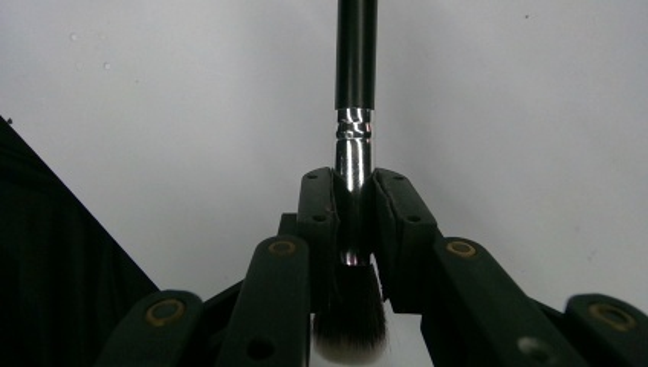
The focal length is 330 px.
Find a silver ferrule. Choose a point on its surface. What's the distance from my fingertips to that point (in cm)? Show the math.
Where the fingertips would meet: pixel (349, 202), depth: about 11.2 cm
Silver ferrule: pixel (353, 167), depth: about 8.3 cm
Forward = object depth - fingertip depth = 8.3 - 11.2 = -2.9 cm
Right of the fingertips: about -0.1 cm
Down from the fingertips: about -1.1 cm
Straight-line distance = sqrt(forward^2 + right^2 + down^2) = sqrt((-2.9)^2 + (-0.1)^2 + (-1.1)^2) = 3.1 cm
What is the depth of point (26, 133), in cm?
17.0
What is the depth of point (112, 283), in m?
0.253
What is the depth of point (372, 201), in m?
0.087
